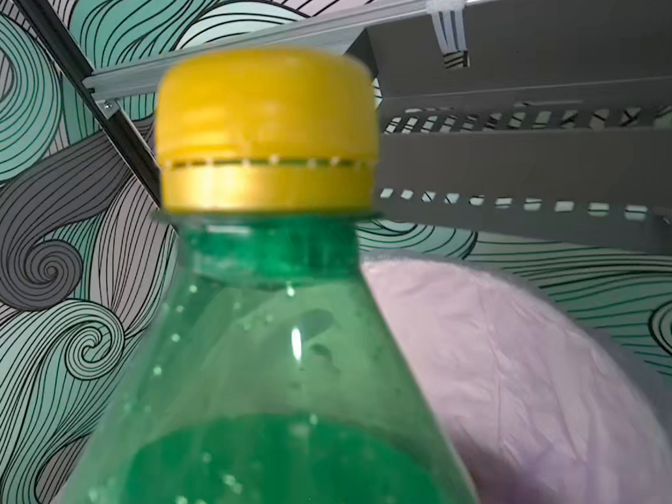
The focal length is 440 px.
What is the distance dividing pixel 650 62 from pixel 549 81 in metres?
0.049

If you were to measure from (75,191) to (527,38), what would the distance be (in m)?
0.620

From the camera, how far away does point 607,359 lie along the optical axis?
0.718 ft

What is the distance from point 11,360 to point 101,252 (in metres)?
0.205

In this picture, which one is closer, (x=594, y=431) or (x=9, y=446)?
(x=594, y=431)

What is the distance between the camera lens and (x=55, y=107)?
1.956 ft

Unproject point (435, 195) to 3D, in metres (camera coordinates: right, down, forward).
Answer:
(0.051, -0.028, 0.255)

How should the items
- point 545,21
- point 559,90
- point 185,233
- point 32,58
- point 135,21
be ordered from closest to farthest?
point 185,233
point 545,21
point 559,90
point 135,21
point 32,58

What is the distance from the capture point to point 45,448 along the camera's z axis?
0.640 metres

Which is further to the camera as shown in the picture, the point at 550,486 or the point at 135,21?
the point at 135,21

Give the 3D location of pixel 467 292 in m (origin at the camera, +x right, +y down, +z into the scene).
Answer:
(0.077, 0.024, 0.287)

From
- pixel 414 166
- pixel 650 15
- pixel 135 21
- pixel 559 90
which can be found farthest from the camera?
pixel 135 21

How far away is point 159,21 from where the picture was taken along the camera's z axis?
488mm

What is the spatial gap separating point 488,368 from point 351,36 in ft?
0.824

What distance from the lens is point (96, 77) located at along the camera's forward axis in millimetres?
580

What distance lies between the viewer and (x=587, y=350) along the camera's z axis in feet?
0.741

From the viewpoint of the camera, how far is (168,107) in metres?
0.069

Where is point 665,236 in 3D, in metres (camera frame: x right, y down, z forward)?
(0.131, -0.005, 0.207)

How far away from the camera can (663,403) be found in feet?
0.655

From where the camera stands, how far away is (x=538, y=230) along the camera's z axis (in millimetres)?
235

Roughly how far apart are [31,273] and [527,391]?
2.131ft

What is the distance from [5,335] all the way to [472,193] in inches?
26.17
